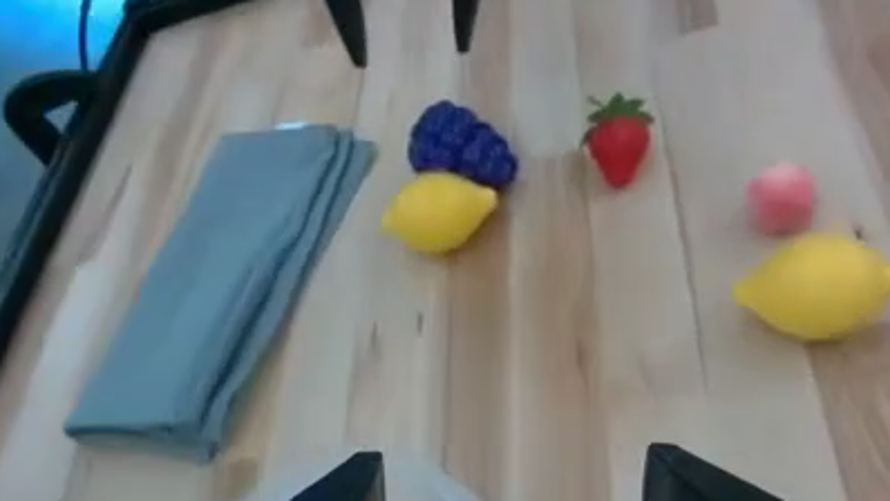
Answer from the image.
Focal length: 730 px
Question: So between the grey-blue cloth seen at (260, 222) and the red strawberry seen at (618, 137), which one is the smaller item in reality?
Answer: The red strawberry.

Question: So to get the yellow fruit seen at (826, 280) to the grey-blue cloth seen at (260, 222), are we moving it closer to the camera or farther from the camera?
Answer: Farther.

Question: With the yellow fruit seen at (826, 280) as the goal, is the required motion of the red strawberry seen at (618, 137) to the left or to the right in the image?
Answer: Right.

Question: Is the width of the yellow fruit seen at (826, 280) over 22 mm? Write 1 for yes and 0 for no.
Answer: 1

Question: camera frame: the location of the grey-blue cloth seen at (260, 222) relative to the red strawberry seen at (618, 137), as left/right, up/down, forward/back distances?
Answer: Left by 207 mm, down by 31 mm, forward by 78 mm.

Question: Image-space vertical direction needed to move the red strawberry seen at (618, 137) onto the yellow fruit seen at (826, 280): up or down?
Answer: Down.

